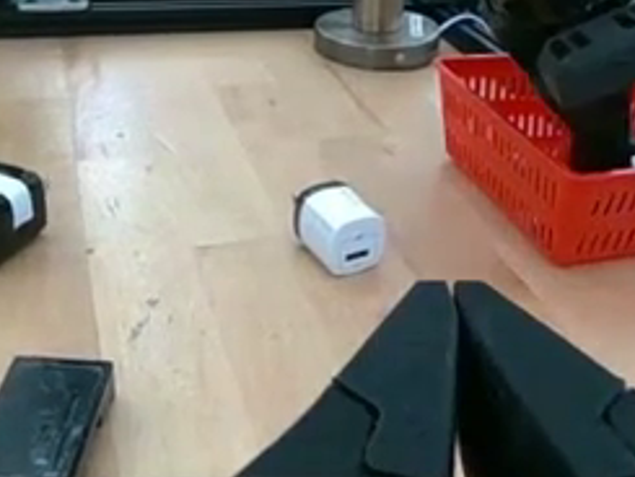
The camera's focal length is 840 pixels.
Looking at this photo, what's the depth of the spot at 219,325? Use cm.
About 34.8 centimetres from the camera.
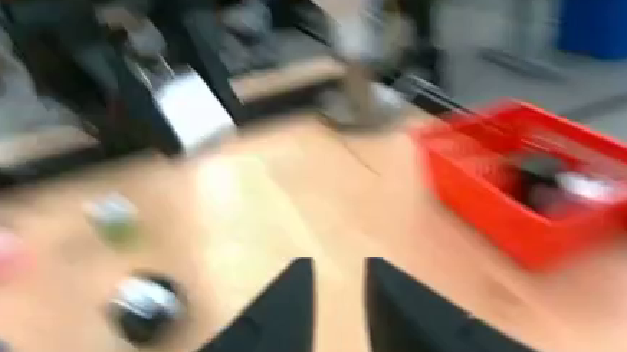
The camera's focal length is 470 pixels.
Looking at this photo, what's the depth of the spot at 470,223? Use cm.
About 36.6 centimetres from the camera.
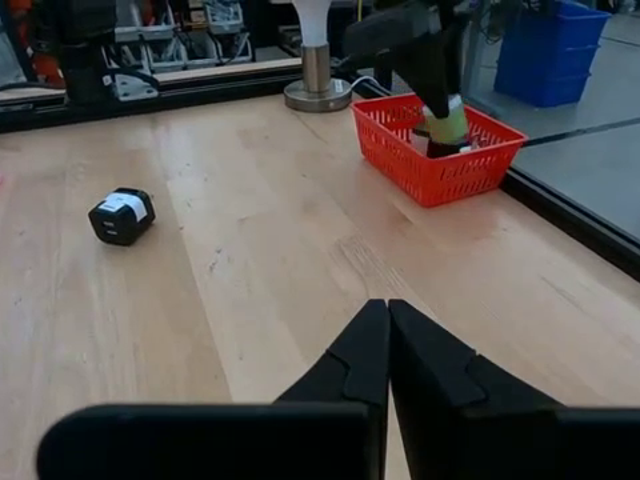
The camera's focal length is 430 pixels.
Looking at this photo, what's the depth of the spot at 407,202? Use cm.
About 40.5 centimetres from the camera.
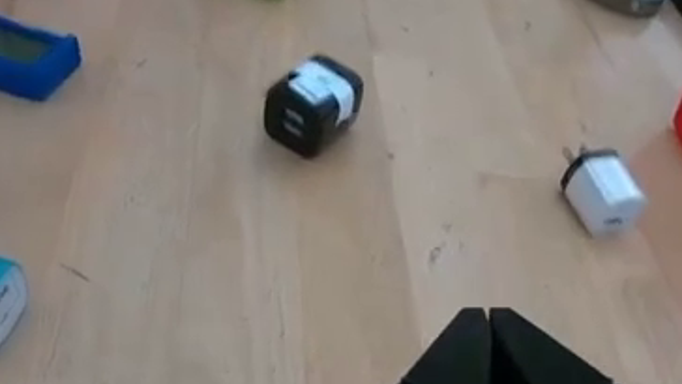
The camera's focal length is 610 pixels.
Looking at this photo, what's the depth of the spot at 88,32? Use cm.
About 33.7 centimetres from the camera.
